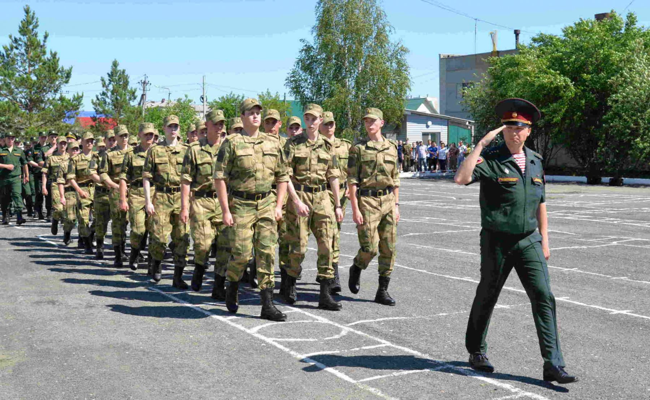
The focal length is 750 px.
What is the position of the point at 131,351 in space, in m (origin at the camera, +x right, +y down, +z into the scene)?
(-1.69, 1.32, 6.58)

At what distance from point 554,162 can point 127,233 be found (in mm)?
33332

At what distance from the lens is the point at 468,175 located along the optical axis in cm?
544

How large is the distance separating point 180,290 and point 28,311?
1.87 m

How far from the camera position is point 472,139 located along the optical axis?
143ft

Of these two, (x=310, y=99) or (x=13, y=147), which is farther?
(x=310, y=99)

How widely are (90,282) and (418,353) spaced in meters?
5.39

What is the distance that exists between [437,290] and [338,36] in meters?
45.1

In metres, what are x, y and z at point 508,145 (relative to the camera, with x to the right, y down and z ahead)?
(1.39, -0.41, 5.71)

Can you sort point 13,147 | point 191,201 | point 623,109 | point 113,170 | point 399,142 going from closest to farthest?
point 191,201
point 113,170
point 13,147
point 623,109
point 399,142

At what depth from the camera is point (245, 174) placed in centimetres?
756

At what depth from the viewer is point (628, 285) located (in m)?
9.71

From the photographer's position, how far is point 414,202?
79.8ft

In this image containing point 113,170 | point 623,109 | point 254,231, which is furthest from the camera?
point 623,109

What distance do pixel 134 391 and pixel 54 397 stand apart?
1.85ft

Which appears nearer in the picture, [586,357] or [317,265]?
[586,357]

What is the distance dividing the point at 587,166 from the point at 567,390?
33490 millimetres

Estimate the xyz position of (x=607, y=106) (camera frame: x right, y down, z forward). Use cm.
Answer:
(1360, -452, 3634)

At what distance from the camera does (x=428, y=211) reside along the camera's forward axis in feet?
68.9

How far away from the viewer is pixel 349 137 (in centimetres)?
5197

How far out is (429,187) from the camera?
32.7 meters

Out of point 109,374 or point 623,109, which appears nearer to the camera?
point 109,374

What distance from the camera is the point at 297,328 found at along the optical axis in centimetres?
734
